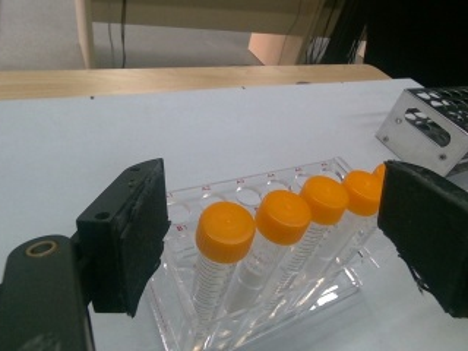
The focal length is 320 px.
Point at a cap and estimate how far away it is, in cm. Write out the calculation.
Pixel: (227, 228)
Endpoints: (217, 260), (233, 204)
Size in the image = sqrt((233 - 217)^2 + (260 - 204)^2) = 58 px
Real size ≈ 2.1 cm
Distance = focal length * real size / size in the image = 320 * 2.1 / 58 = 11.6 cm
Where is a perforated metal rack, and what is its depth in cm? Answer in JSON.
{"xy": [454, 129], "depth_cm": 34.3}
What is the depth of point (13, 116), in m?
0.304
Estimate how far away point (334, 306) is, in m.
0.235
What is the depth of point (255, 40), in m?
2.337
